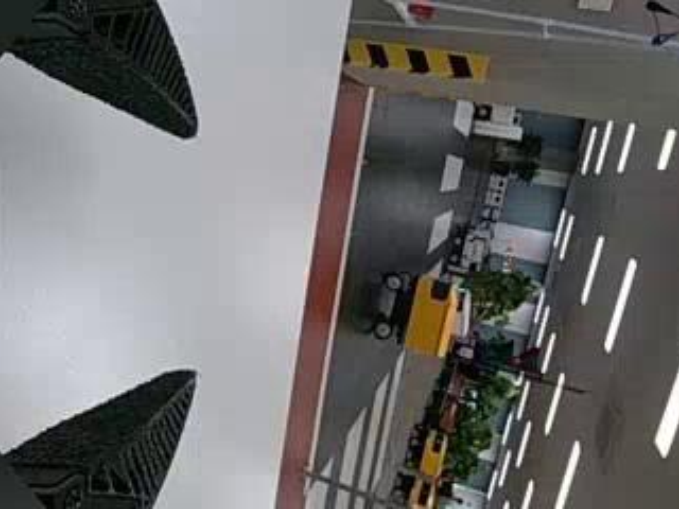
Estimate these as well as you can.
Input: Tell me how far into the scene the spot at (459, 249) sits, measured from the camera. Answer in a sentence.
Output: The z-distance from the camera to the spot at (459, 249) is 962 cm.
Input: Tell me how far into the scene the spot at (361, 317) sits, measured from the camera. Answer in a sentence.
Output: The z-distance from the camera to the spot at (361, 317) is 430 cm.
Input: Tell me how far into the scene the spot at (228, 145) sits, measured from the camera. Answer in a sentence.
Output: The z-distance from the camera to the spot at (228, 145) is 38 cm.
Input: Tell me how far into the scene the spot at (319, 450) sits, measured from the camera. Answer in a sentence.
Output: The z-distance from the camera to the spot at (319, 450) is 393 cm.
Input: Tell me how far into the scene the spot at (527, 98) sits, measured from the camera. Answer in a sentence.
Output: The z-distance from the camera to the spot at (527, 98) is 221 cm.
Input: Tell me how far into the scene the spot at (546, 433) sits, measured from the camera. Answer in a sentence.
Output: The z-distance from the camera to the spot at (546, 433) is 857 cm.
